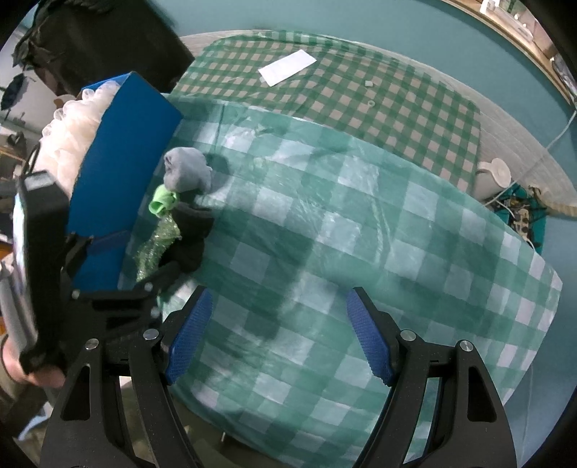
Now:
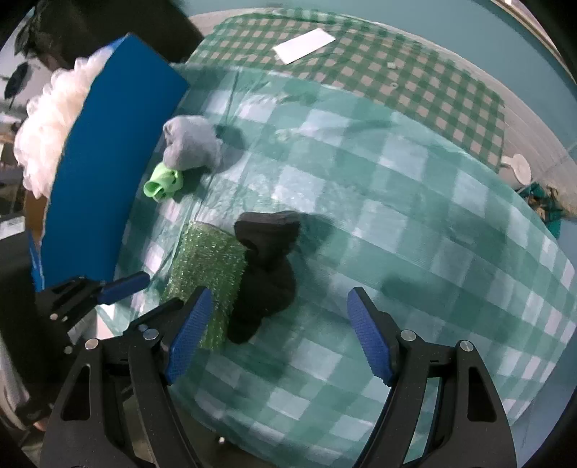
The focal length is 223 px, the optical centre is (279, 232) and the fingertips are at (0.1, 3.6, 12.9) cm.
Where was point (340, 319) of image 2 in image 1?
[311, 310]
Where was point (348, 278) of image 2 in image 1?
[314, 275]
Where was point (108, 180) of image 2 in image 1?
[115, 199]
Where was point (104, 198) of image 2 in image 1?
[112, 214]
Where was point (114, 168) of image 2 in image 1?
[120, 188]
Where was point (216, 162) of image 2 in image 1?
[207, 185]
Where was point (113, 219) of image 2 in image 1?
[118, 232]
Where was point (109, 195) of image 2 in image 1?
[115, 211]
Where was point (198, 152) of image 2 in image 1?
[193, 178]
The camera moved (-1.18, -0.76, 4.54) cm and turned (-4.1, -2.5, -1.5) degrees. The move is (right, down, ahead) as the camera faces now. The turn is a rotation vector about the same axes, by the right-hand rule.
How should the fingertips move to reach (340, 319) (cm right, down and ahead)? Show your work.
Match in image 1: (311, 310)
Lens distortion: too large to triangulate
Estimated depth: about 15.9 cm
Right of the camera: about 4.8 cm
Down from the camera: about 6.7 cm
From the fingertips = (right, down, depth) - fingertips = (4.8, 6.7, 15.9) - (0.1, 3.6, 12.9) = (4.7, 3.1, 3.0) cm
Would the fingertips close on that exact spot? no
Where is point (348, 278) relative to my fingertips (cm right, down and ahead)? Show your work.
Match in image 1: (314, 275)
Lens distortion: too large to triangulate
Estimated depth: about 16.0 cm
Right of the camera: about 5.2 cm
Down from the camera: about 3.4 cm
From the fingertips = (right, down, depth) - fingertips = (5.2, 3.4, 16.0) - (0.1, 3.6, 12.9) = (5.1, -0.2, 3.1) cm
Would the fingertips close on that exact spot? no
